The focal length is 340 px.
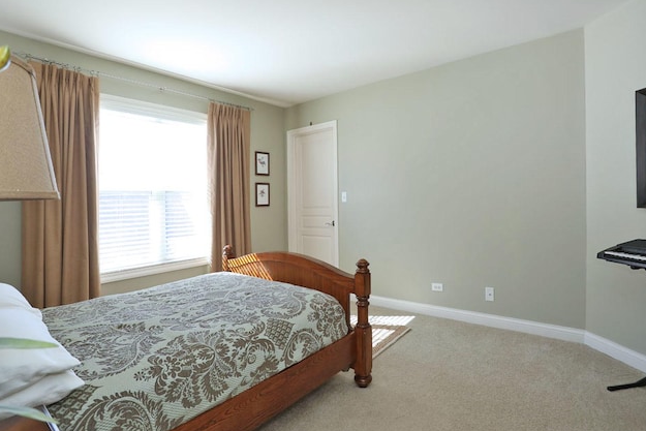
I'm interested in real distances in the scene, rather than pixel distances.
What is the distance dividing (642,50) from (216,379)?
3363 millimetres

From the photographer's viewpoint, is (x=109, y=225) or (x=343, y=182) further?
(x=343, y=182)

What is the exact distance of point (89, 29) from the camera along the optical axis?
8.77 ft

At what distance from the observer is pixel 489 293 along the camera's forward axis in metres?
3.26

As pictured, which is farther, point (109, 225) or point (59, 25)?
point (109, 225)

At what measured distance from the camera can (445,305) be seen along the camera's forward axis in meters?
3.53

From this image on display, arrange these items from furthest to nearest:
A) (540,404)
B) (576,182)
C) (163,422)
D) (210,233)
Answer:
(210,233), (576,182), (540,404), (163,422)

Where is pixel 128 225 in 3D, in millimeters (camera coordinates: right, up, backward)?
(-1935, -103, -3382)

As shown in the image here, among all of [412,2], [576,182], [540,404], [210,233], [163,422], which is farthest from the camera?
[210,233]

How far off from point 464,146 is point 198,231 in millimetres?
3045

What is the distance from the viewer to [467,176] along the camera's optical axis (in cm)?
337

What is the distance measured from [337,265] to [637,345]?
2873 millimetres

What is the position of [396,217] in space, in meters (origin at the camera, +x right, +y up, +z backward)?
(0.84, -0.02, -3.87)

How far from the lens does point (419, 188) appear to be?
369 cm

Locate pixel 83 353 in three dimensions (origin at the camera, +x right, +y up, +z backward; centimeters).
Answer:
(-98, -57, -139)

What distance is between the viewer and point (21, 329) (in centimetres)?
124

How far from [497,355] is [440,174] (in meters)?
1.77

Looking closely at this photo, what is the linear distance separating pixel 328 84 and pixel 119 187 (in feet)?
8.28

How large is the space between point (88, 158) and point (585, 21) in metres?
4.28

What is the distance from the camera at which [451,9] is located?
2.50m

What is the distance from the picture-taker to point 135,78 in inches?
133

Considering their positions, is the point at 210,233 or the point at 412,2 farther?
the point at 210,233

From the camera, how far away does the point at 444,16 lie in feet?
8.46
